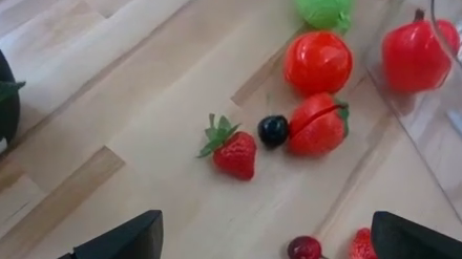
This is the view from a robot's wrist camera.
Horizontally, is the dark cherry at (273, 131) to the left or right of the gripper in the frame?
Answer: Right.
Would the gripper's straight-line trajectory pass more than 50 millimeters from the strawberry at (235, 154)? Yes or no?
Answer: No.
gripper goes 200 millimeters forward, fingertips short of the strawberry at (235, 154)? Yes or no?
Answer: No.
